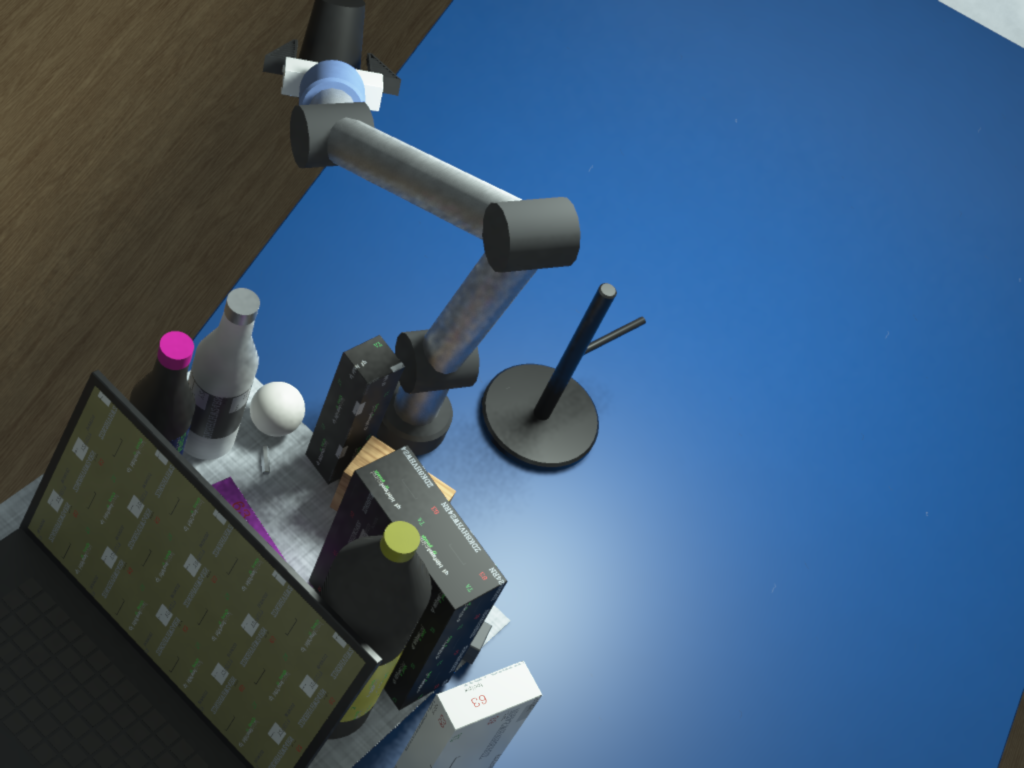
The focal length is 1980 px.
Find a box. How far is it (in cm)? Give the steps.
Position in the image: (354, 406)
Opposite edges: (326, 398), (381, 421)
Size in the image = √((381 - 326)² + (421 - 398)²) = 60 px
True size ≈ 5.9 cm
Depth = focal length · true size / size in the image = 1980 · 5.9 / 60 = 194.7 cm
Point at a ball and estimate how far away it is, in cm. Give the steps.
Position in the image: (277, 409)
Opposite edges: (250, 409), (304, 409)
Size in the image = 304 - 250 = 54 px
True size ≈ 5.3 cm
Depth = focal length · true size / size in the image = 1980 · 5.3 / 54 = 194.3 cm
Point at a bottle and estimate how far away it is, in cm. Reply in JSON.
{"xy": [223, 378], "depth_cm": 185.2}
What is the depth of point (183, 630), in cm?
177.1
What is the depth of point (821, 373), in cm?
225.5
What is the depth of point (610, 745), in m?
1.919
